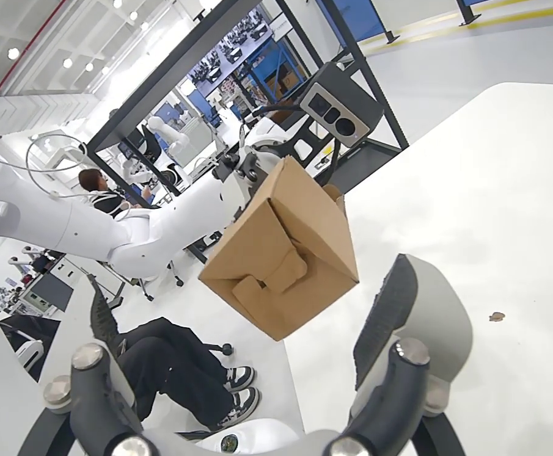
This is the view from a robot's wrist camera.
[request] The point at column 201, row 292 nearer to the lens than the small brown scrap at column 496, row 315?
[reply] Nope.
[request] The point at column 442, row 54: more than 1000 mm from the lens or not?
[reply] Yep.
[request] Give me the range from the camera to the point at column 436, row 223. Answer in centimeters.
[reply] 45
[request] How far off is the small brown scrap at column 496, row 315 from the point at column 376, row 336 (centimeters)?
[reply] 30
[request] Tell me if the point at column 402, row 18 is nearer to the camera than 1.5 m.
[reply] Nope.
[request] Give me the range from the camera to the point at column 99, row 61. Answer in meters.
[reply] 4.68
